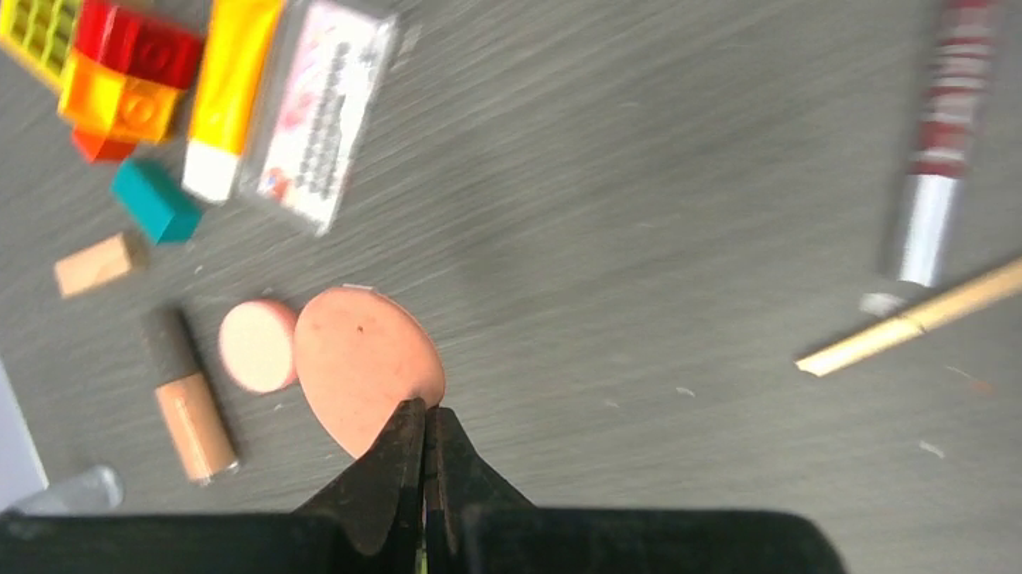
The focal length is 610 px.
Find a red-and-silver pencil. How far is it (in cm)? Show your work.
Location: (963, 57)
Edge pixels: (918, 134), (970, 145)
Span in the image = √((970 − 918)² + (145 − 134)²) = 53 px
Real span ≈ 2.0 cm
Distance from the camera = focal length × real span / span in the image = 610 × 2.0 / 53 = 23.0 cm
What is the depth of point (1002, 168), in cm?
22.0
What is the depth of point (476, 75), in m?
0.292
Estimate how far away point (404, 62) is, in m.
0.306
